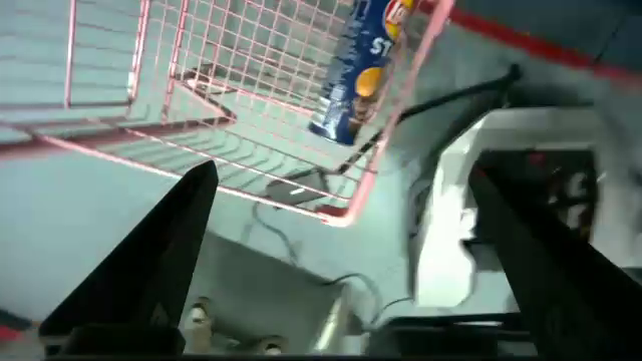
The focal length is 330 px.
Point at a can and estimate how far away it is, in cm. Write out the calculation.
Location: (373, 28)
Edges: (334, 55), (382, 74)
Apparent size = √((382 - 334)² + (74 - 55)²) = 52 px
Actual size ≈ 6.2 cm
Distance from the camera = focal length · actual size / apparent size = 330 · 6.2 / 52 = 39.3 cm
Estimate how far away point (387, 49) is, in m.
0.39
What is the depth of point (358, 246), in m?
1.24
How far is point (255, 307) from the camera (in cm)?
143.0
